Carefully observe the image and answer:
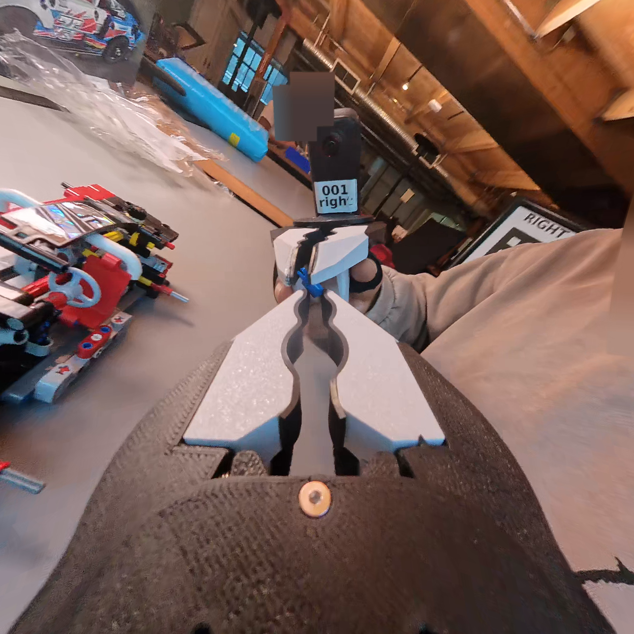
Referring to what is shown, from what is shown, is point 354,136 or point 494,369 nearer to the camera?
point 354,136

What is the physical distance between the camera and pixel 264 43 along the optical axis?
499.6cm

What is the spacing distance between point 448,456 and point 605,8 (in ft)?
14.988

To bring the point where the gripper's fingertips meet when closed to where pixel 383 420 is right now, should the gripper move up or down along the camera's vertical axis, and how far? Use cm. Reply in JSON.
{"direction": "down", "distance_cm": 4.1}

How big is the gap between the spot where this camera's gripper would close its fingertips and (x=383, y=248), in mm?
1005

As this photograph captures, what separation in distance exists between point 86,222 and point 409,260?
49.18 inches

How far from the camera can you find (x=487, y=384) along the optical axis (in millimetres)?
238

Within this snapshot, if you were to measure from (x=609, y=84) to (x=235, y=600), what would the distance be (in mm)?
5097

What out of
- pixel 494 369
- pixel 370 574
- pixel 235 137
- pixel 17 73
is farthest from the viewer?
pixel 235 137

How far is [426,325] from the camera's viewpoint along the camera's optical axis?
1.329 feet

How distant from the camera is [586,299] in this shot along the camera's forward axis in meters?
0.234

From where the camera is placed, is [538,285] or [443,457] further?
[538,285]

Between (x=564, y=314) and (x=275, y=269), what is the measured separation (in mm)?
259

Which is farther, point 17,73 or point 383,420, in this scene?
point 17,73

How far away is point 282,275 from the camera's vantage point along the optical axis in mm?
137

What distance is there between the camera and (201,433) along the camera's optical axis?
0.215 feet

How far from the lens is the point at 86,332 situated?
16.8 centimetres

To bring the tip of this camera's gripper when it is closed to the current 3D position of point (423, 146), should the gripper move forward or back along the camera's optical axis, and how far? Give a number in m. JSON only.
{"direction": "forward", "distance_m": 4.053}

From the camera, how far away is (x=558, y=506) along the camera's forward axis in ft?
0.531

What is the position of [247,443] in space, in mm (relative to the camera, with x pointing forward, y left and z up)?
(64, 17, -30)

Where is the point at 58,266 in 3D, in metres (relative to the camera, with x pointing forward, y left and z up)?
(0.126, 0.122, 0.024)

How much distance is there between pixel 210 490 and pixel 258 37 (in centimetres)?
718.4

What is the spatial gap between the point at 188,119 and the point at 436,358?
1015 mm

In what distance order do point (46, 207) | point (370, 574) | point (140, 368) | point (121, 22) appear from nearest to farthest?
1. point (370, 574)
2. point (46, 207)
3. point (140, 368)
4. point (121, 22)

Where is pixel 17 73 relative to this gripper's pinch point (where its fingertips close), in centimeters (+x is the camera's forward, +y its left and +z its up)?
(19.3, 38.8, 30.2)

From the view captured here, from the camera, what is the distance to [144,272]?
0.722ft

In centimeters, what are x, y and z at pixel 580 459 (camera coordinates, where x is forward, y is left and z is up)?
(16.9, -16.7, -9.0)
